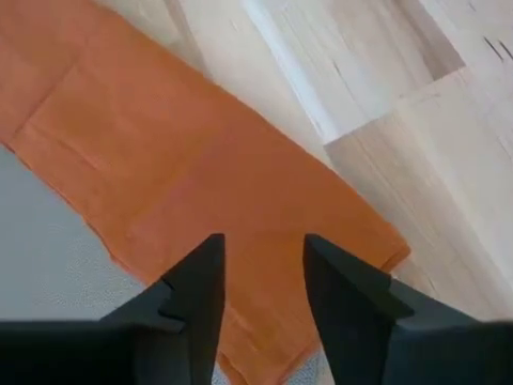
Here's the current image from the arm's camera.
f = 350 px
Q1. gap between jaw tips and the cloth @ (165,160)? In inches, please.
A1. 4.4 in, roughly.

